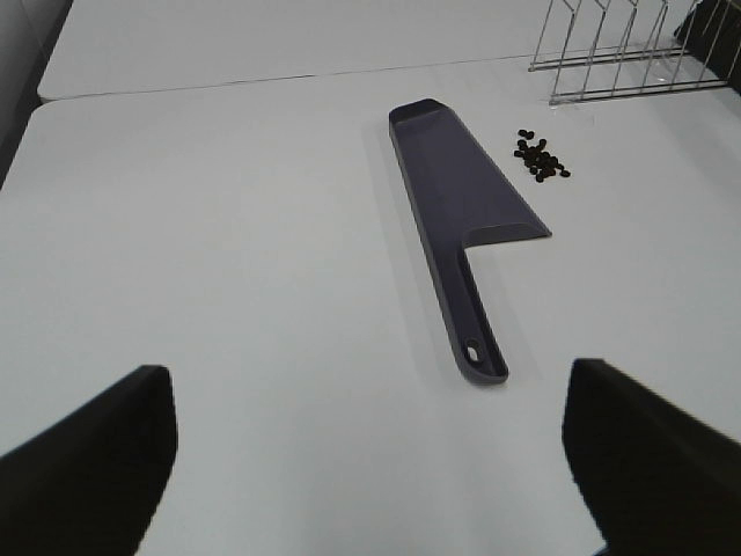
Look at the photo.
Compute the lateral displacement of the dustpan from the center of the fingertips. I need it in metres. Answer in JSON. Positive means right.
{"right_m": 0.087}
